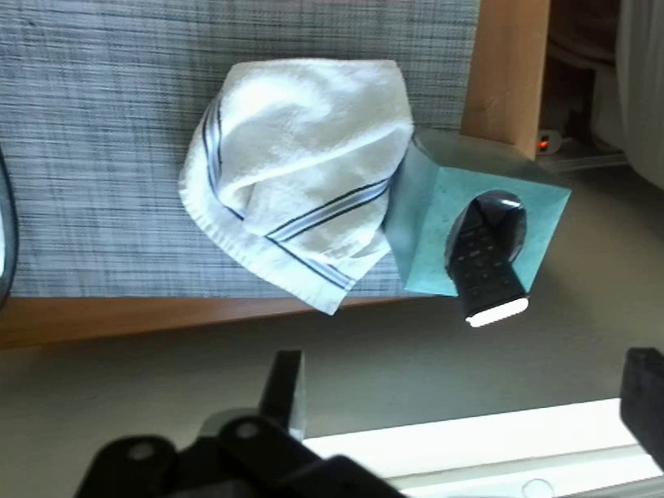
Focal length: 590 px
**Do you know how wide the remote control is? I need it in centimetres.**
Roughly 5.1 centimeters

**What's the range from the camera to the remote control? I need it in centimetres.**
Roughly 48.0 centimeters

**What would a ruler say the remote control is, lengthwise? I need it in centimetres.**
Roughly 8.7 centimeters

